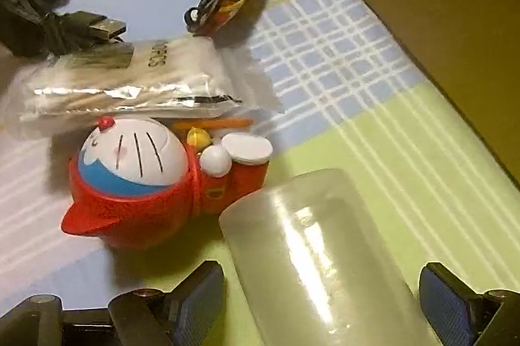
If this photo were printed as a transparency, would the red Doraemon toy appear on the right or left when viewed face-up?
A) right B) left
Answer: B
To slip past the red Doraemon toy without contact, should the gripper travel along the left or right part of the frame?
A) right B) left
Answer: A
